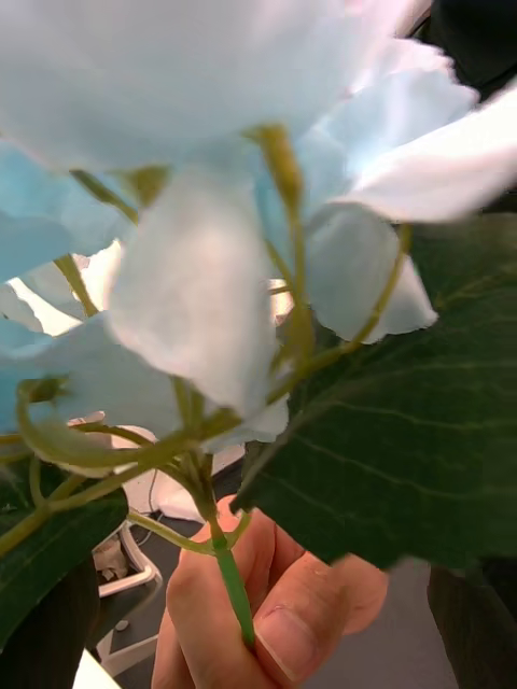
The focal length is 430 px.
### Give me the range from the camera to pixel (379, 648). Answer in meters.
1.35 m

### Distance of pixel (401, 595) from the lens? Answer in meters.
1.52 m

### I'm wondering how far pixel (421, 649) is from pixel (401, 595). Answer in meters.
0.22 m

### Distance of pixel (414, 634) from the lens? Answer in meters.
1.37 m

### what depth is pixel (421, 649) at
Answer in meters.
1.31 m

